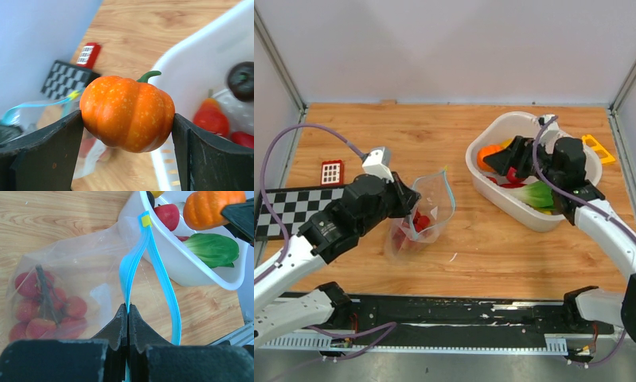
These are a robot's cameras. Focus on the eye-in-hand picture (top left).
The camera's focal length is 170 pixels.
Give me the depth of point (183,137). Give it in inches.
4.2 inches
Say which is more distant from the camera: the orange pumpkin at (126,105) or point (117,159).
point (117,159)
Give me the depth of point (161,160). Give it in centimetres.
19.4 centimetres
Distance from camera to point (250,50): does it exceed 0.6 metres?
no
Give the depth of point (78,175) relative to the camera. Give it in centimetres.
33.8 centimetres
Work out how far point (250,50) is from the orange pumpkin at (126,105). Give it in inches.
9.6 inches
